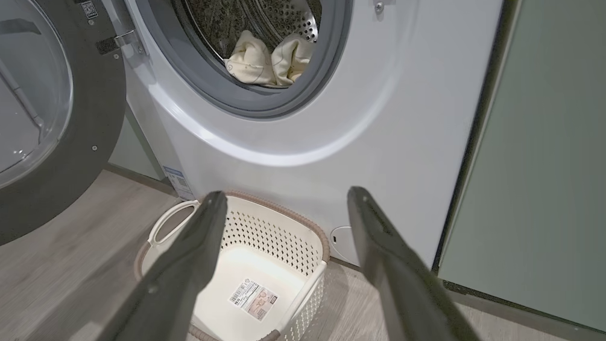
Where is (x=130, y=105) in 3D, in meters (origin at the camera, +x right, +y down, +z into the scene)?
(-0.344, -0.128, 0.561)

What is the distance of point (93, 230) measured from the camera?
74.5 cm

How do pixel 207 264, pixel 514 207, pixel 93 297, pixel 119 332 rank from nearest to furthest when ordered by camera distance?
pixel 119 332
pixel 207 264
pixel 514 207
pixel 93 297

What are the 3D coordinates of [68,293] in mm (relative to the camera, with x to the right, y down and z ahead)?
(-507, 268, 604)

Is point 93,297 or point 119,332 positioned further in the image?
point 93,297

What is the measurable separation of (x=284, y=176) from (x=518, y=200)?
29.9 cm

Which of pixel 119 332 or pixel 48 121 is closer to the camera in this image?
pixel 119 332

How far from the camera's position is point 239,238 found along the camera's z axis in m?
0.62

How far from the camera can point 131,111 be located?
1.949 feet

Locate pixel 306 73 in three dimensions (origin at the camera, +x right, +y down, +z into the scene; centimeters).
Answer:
(0.3, -11.6, 35.1)

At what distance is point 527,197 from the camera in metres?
0.31

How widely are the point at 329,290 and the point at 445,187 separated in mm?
301

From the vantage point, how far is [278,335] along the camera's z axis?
13.54 inches

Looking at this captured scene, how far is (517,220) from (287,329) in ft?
0.95

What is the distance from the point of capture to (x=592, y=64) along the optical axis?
0.709 ft

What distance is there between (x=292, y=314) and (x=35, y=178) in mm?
385

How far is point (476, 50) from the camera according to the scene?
0.802ft

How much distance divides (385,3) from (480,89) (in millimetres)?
114

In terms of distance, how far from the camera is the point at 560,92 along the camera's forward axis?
0.24 m

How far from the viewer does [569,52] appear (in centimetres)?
21.7

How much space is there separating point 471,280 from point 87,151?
0.59 m

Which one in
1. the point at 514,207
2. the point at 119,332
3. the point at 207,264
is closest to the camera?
the point at 119,332

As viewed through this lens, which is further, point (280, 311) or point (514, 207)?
point (280, 311)
